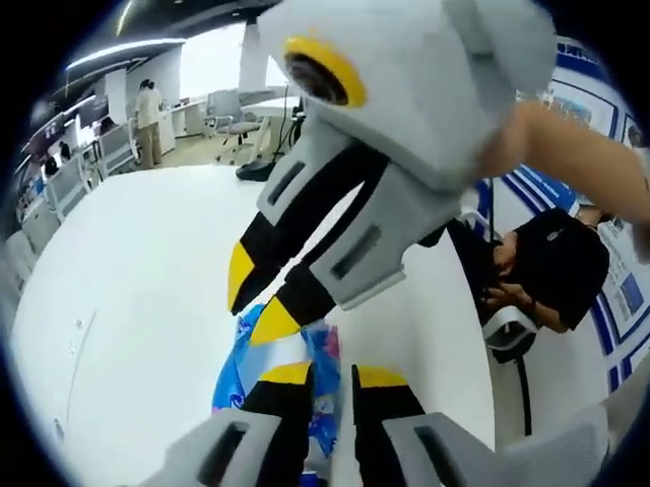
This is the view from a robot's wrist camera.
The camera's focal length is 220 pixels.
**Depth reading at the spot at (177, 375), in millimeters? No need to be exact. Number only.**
153

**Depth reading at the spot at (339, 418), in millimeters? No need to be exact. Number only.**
162

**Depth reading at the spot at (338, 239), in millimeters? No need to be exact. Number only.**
86

